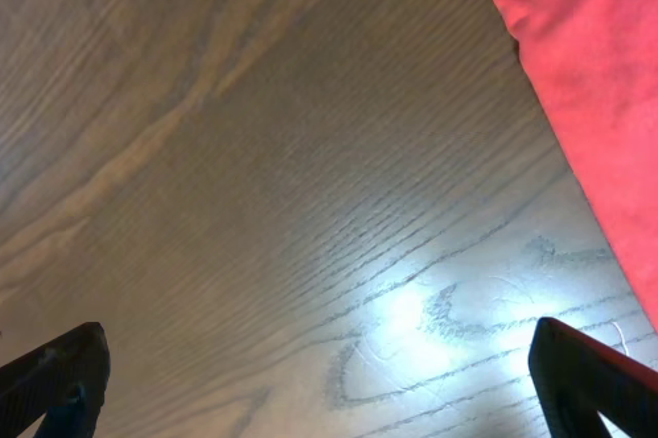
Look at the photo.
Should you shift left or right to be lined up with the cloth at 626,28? right
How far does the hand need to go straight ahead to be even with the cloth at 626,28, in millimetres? approximately 145 mm
